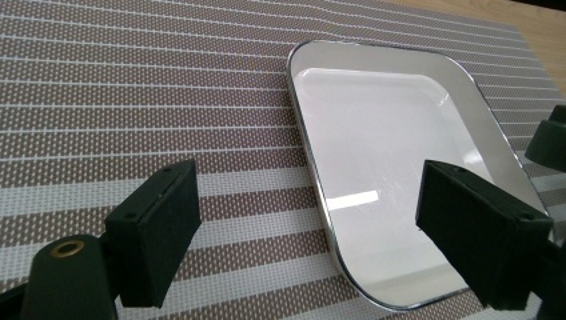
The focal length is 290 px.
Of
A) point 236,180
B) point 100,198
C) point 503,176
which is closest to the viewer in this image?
point 100,198

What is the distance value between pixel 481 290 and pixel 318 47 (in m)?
0.15

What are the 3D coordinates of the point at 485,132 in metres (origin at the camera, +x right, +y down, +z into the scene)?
(0.144, -0.020, 0.205)

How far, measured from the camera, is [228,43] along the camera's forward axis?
0.18 metres

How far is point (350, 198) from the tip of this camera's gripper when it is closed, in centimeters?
5.5

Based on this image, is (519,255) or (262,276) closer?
(519,255)

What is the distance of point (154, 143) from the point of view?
0.448 feet

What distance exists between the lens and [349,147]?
17.3cm

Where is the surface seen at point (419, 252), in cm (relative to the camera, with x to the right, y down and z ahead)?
(7.5, 5.1, 15.9)

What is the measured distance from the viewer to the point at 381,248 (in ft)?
0.50

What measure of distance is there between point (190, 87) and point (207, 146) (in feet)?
0.12

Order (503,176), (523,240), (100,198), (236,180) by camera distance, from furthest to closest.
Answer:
(503,176) > (236,180) > (100,198) > (523,240)

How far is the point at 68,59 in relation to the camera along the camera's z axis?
140 mm

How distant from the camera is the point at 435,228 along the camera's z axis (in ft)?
0.29

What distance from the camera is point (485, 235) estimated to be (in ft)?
0.23

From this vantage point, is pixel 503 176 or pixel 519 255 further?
pixel 503 176

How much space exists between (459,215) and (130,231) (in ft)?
0.27

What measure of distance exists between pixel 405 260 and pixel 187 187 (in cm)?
12.3

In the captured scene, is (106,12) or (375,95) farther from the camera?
(375,95)

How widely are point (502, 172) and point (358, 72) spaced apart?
0.394 feet

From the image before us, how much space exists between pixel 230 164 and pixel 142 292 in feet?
0.27

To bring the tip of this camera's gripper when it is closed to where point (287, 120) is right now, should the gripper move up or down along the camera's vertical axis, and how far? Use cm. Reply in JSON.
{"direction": "up", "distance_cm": 3.0}

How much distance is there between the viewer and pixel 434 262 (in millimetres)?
159

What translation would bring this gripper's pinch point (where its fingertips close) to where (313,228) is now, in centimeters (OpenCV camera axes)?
(0.5, 2.7, 3.1)

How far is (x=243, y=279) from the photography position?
12.4 cm

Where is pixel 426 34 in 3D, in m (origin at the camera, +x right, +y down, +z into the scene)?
(0.128, -0.113, 0.256)

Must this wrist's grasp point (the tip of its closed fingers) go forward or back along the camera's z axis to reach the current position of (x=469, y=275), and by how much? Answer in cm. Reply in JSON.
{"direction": "back", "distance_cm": 3.7}
